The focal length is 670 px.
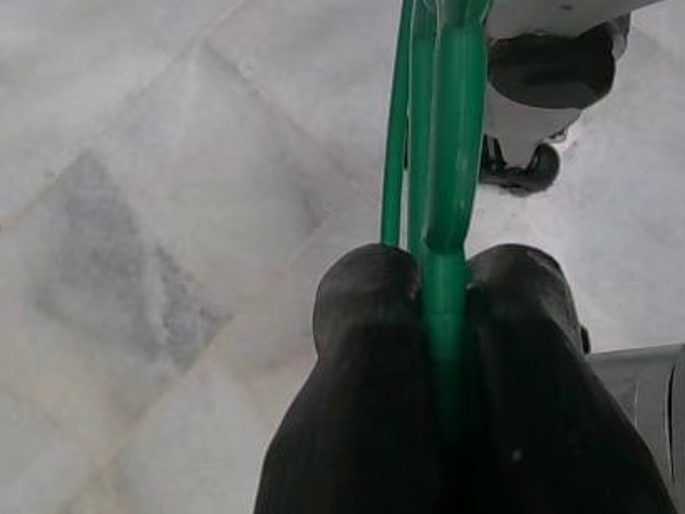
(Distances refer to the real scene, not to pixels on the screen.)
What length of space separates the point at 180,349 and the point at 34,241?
203 mm

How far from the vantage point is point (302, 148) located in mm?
784

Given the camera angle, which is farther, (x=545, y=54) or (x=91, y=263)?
(x=91, y=263)

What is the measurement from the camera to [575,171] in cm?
81.9

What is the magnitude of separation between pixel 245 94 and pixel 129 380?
1.150 ft

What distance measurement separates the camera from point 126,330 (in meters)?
0.771

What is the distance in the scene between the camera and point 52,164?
2.550ft

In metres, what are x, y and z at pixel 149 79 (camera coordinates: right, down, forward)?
(-0.219, -0.202, 0.782)

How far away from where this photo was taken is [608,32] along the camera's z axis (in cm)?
38.3

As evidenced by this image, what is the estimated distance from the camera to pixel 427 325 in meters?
0.077

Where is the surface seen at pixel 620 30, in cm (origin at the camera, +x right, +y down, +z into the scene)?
(16.4, -13.3, 38.8)

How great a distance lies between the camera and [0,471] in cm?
76.8

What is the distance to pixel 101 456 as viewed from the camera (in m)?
0.768

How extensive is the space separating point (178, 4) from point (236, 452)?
52.0cm

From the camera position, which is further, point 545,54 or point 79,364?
point 79,364

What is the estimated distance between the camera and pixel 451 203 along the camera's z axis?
0.079m

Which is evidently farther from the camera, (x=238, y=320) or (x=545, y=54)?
(x=238, y=320)

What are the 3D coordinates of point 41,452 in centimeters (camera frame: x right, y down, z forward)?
(-33.7, 22.0, 76.8)

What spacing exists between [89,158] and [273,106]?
8.51 inches

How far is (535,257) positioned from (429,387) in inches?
1.23

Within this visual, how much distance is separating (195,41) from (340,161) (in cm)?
21.7
